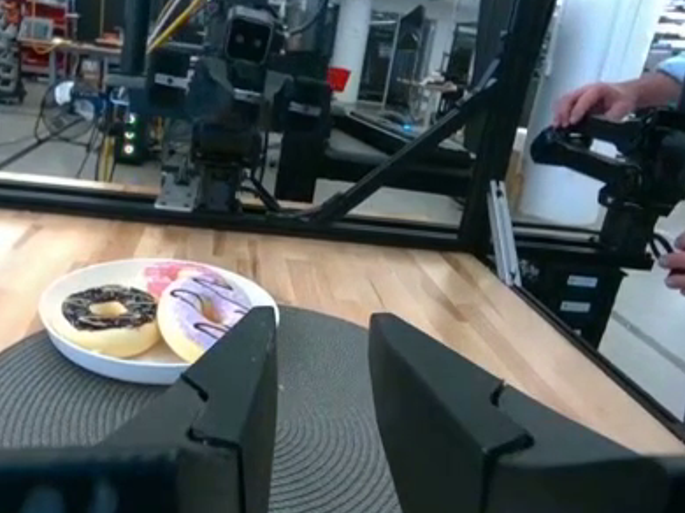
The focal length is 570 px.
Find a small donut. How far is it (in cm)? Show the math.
Location: (111, 310)
Edges: (72, 326), (154, 317)
Span in the image = √((154 − 72)² + (326 − 317)²) = 82 px
Physical span ≈ 6.2 cm
Distance from the camera = focal length × physical span / span in the image = 570 × 6.2 / 82 = 43.1 cm
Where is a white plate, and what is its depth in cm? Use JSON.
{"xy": [155, 368], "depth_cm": 40.0}
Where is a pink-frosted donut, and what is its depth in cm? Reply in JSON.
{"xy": [162, 273], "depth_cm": 52.6}
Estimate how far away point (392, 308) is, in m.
0.619
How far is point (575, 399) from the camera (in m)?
0.486
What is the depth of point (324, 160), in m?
1.177
